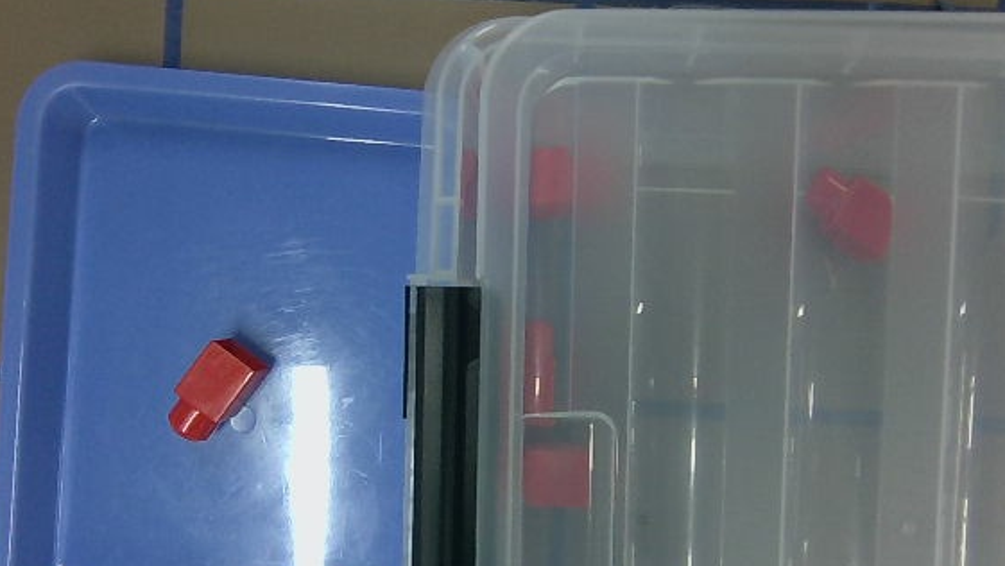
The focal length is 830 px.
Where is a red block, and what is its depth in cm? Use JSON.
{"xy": [219, 385], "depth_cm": 45.9}
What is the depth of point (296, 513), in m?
0.490
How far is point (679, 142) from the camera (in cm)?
32.9
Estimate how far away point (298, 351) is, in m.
0.485
